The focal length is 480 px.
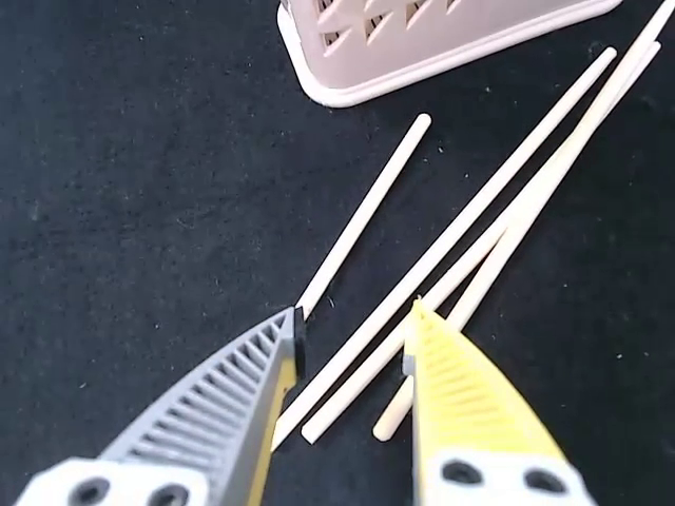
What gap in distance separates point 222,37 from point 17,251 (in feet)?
0.419

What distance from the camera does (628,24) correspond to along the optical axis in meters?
0.193

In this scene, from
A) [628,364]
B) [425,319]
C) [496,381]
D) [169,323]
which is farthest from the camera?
[169,323]

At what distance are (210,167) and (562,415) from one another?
0.153 m

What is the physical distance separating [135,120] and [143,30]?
5.3cm

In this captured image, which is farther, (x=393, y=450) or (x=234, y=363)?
(x=393, y=450)

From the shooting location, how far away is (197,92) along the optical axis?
0.694 feet

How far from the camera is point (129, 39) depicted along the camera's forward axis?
230mm

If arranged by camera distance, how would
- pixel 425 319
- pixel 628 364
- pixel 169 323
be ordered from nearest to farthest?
pixel 425 319
pixel 628 364
pixel 169 323

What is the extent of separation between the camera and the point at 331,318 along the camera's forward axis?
0.165m

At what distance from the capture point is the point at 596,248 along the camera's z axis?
16.1cm

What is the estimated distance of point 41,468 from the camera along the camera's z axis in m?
0.161

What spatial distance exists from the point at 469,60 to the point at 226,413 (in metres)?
0.169

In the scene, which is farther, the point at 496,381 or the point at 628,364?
the point at 628,364

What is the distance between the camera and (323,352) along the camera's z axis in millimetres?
161

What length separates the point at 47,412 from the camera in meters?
0.168

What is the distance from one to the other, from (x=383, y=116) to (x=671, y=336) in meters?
0.124

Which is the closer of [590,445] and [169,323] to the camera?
[590,445]

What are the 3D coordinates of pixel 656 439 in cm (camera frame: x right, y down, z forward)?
(9.6, 5.6, 13.8)

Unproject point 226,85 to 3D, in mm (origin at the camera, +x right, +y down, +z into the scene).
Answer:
(-44, -71, 211)

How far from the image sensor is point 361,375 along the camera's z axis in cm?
15.4

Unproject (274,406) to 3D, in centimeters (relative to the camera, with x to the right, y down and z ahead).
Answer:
(-1.1, 3.5, 10.6)
